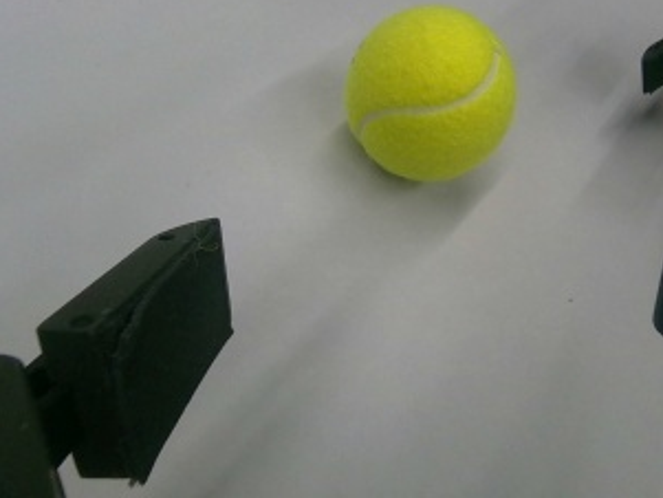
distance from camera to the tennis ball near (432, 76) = 6 inches
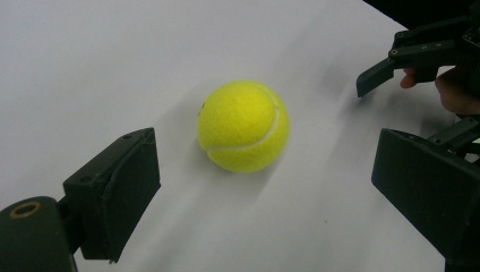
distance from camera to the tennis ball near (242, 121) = 6 inches
